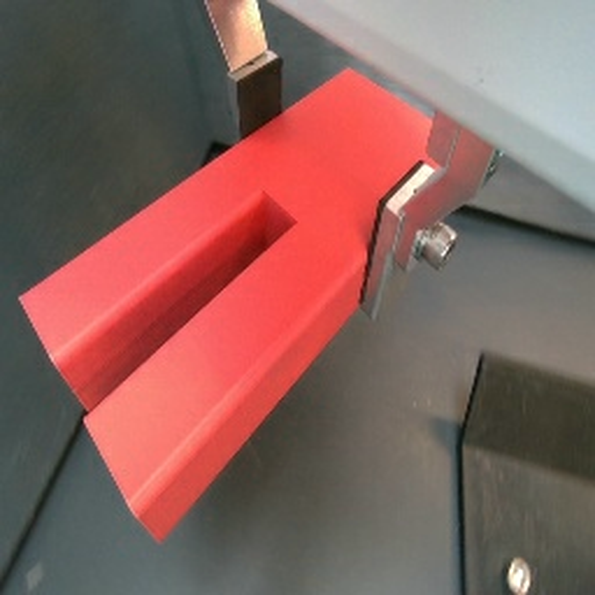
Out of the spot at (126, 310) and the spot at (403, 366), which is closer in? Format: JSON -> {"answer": "spot at (126, 310)"}
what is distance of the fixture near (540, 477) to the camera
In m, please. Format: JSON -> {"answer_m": 0.194}
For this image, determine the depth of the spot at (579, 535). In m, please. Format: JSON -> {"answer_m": 0.182}
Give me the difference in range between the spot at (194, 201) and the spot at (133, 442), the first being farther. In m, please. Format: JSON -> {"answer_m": 0.042}
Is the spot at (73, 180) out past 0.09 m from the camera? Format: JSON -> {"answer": true}
